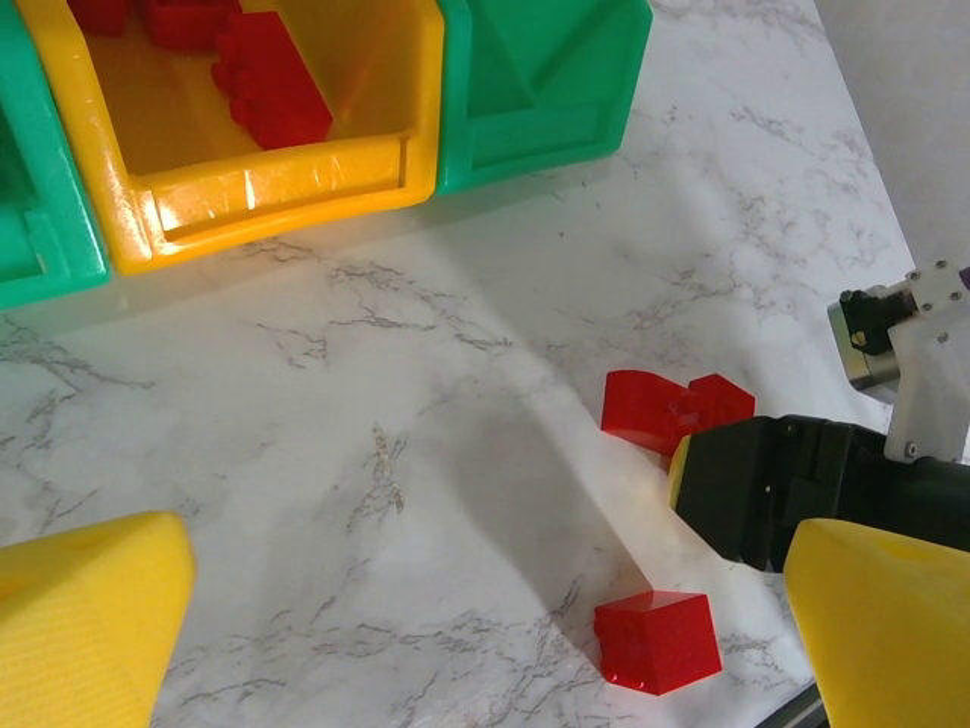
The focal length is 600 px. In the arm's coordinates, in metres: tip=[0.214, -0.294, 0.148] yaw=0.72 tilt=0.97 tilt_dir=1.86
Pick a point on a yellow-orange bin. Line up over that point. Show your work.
Yellow-orange bin: at (184, 188)
Going straight down, the gripper lands at: (287, 554)
Gap right in the image ≈ -0.054 m
Gap up in the image ≈ 0.103 m
Image right, in the arm's axes = (cos(yaw), sin(yaw)) = (cos(0.72), sin(0.72)) = (0.752, 0.659)
Image up, in the arm's axes = (-sin(yaw), cos(yaw)) = (-0.659, 0.752)
Move = gap right × image right + gap up × image up = -0.054 × (0.752, 0.659) + 0.103 × (-0.659, 0.752) = (-0.108, 0.042) m
New position = tip + move = (0.214, -0.294) + (-0.108, 0.042) = (0.106, -0.252) m
Distance to move = √((-0.108)² + 0.042²) = 0.116 m
Lined up before moving (within 0.02 m)? 0.116 ≥ 0.02, so no
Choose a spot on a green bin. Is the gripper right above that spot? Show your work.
Green bin: at (540, 72)
Going straight down, the gripper lands at: (287, 554)
Gap right in the image ≈ 0.099 m
Gap up in the image ≈ 0.249 m
Image right, in the arm's axes = (cos(yaw), sin(yaw)) = (cos(0.72), sin(0.72)) = (0.752, 0.659)
Image up, in the arm's axes = (-sin(yaw), cos(yaw)) = (-0.659, 0.752)
Move = gap right × image right + gap up × image up = 0.099 × (0.752, 0.659) + 0.249 × (-0.659, 0.752) = (-0.090, 0.252) m
New position = tip + move = (0.214, -0.294) + (-0.090, 0.252) = (0.124, -0.042) m
Distance to move = √((-0.090)² + 0.252²) = 0.268 m
Lined up (within 0.02 m)? 0.268 ≥ 0.02, so no
